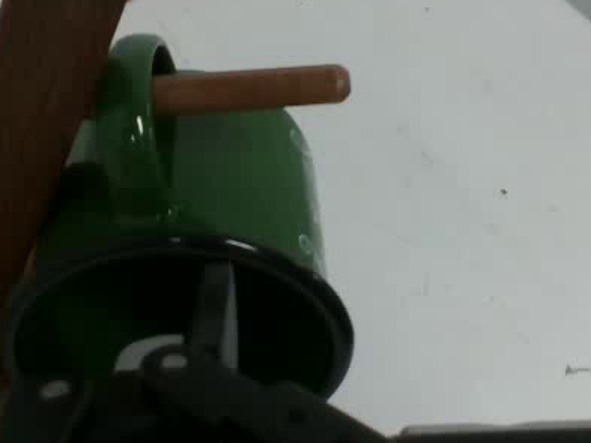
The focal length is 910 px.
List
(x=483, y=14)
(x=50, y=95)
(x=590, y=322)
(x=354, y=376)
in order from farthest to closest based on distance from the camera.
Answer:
1. (x=483, y=14)
2. (x=590, y=322)
3. (x=354, y=376)
4. (x=50, y=95)

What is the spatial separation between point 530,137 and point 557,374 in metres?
0.153

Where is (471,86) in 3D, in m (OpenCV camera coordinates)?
(0.098, -0.075, 0.504)

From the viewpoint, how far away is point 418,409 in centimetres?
35.3

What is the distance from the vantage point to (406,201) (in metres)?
0.422

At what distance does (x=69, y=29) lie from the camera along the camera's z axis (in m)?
0.190

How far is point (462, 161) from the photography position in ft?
1.507

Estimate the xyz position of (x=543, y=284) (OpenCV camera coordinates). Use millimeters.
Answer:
(115, 29, 429)

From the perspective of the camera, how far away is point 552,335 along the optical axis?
410 millimetres

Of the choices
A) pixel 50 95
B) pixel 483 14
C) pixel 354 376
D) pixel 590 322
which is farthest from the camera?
pixel 483 14

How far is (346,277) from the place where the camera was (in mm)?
377

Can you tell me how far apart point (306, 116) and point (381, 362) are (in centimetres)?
12.8

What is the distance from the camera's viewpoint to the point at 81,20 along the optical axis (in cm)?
18.8

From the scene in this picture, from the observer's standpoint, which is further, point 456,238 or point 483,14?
point 483,14

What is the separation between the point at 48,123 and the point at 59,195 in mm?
24

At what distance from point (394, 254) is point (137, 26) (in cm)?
15.8

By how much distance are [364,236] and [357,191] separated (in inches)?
1.00

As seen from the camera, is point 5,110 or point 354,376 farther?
point 354,376

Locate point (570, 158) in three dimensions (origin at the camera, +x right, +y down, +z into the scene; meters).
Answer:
(0.152, -0.035, 0.505)

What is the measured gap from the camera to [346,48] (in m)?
0.475

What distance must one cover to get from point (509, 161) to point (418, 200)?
0.253 ft

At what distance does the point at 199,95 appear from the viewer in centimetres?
20.7

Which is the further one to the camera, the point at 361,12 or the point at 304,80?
the point at 361,12
